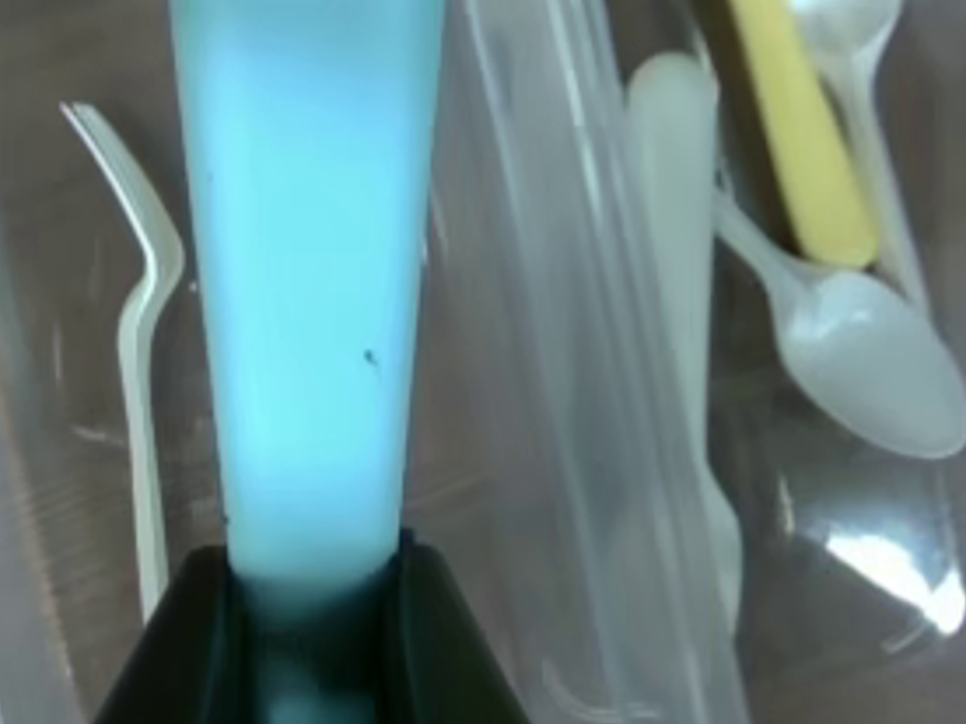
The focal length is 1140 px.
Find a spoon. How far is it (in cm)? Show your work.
Pixel: (873, 372)
Opposite edges: (797, 383), (871, 281)
Span in pixels = √((871 - 797)² + (383 - 281)²) = 126 px
True span ≈ 3.4 cm
Depth = focal length × true span / span in pixels = 1140 × 3.4 / 126 = 30.8 cm
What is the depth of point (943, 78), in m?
0.320
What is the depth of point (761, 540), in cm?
31.0
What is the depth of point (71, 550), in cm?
28.4
